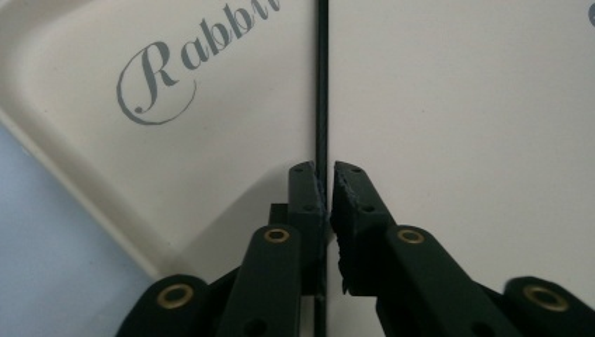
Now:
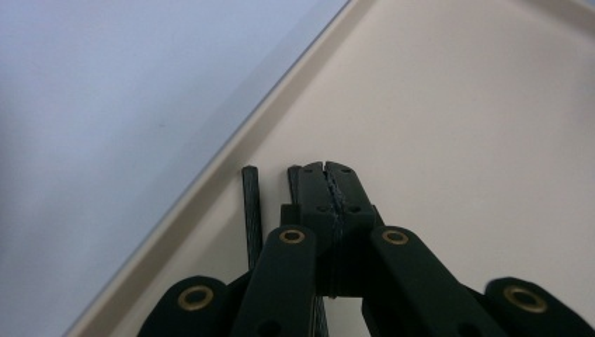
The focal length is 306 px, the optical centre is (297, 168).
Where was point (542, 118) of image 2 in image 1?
out of view
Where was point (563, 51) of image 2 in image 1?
out of view
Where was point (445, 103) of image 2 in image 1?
out of view
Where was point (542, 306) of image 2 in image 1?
on the gripper
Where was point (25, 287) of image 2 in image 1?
out of view
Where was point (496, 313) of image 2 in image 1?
on the gripper
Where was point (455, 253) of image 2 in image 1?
out of view
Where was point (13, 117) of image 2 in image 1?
out of view
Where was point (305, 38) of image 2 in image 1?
out of view
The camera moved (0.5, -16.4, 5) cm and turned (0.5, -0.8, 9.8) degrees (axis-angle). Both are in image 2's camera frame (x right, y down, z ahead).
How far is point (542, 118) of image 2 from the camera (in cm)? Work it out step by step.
In image 1: out of view, so can't triangulate
Depth ≈ 15.4 cm
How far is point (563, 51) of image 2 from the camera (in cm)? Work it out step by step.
In image 1: out of view, so can't triangulate
Depth ≈ 17.1 cm
